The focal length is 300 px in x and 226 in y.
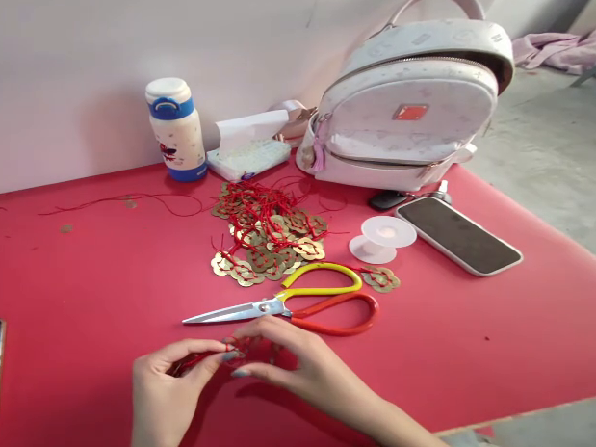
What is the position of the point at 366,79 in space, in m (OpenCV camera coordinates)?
(0.075, -0.222, 0.387)

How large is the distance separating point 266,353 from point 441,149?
0.397 metres

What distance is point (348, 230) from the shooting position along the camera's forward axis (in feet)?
1.635

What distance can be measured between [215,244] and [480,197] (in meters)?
0.436

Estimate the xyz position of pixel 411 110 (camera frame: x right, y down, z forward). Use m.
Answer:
(0.127, -0.178, 0.413)

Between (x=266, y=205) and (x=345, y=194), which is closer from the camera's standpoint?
(x=266, y=205)

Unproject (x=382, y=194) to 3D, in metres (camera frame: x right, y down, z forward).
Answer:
(0.129, -0.064, 0.563)

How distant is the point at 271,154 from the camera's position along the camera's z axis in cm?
54.2

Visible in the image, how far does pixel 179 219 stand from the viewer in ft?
1.550

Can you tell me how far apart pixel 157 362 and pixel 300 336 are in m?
0.135

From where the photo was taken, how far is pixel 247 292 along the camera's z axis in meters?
0.410

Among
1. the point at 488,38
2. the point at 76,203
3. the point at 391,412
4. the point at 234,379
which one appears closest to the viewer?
the point at 391,412

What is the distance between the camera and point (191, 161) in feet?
1.560

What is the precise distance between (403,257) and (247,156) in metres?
0.307

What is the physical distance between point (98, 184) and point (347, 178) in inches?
17.49

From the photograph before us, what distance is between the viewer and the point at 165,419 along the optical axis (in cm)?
24.5

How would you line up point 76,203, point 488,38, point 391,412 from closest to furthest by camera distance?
1. point 391,412
2. point 488,38
3. point 76,203

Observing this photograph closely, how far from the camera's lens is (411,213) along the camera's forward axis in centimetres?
292.0

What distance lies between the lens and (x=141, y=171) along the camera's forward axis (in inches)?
20.85

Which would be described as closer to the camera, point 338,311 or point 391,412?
point 391,412

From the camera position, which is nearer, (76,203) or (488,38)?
(488,38)

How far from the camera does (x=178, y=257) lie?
426 millimetres

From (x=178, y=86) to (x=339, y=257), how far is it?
379mm
